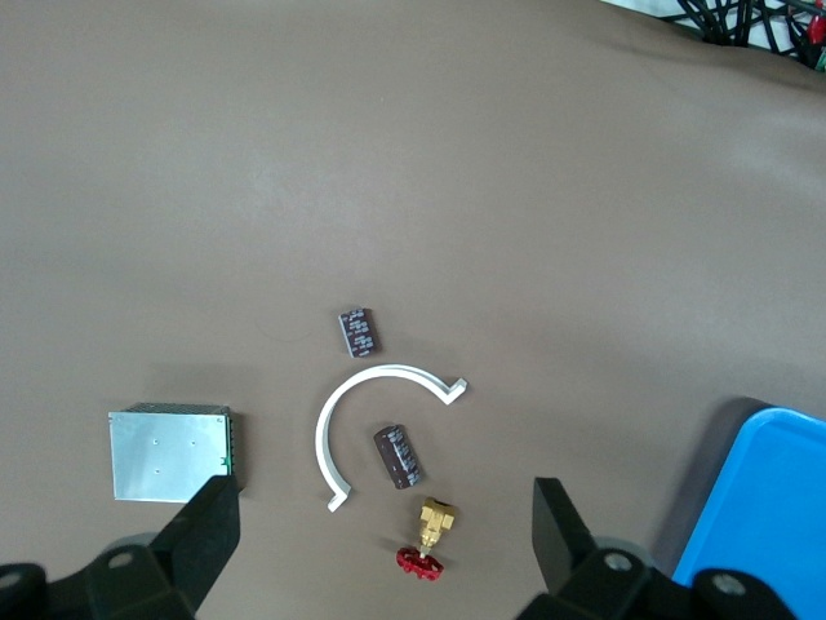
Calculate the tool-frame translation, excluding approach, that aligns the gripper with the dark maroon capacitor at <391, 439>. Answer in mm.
17 millimeters left / 98 millimeters down
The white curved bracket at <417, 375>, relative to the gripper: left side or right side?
right
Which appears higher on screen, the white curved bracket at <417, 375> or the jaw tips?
the white curved bracket at <417, 375>
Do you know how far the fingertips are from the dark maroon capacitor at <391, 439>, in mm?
362 millimeters
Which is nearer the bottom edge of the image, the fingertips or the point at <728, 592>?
the point at <728, 592>
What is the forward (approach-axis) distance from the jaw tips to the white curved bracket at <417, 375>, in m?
0.35 meters
